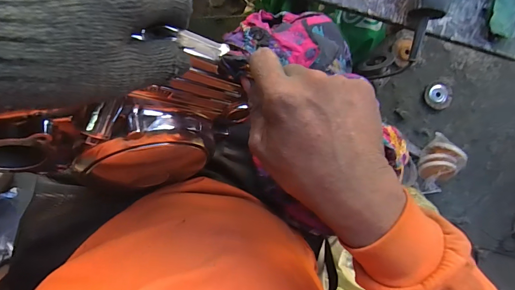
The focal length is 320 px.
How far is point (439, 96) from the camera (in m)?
0.945
